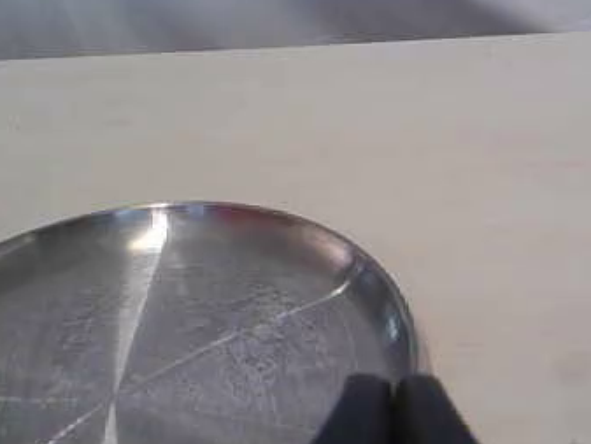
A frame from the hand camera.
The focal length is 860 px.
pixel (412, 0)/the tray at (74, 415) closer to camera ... the tray at (74, 415)
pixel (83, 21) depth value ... 111.0 cm
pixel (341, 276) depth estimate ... 43.1 cm
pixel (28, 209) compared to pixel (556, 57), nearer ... pixel (28, 209)
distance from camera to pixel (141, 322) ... 43.1 cm
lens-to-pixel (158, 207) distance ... 48.4 cm
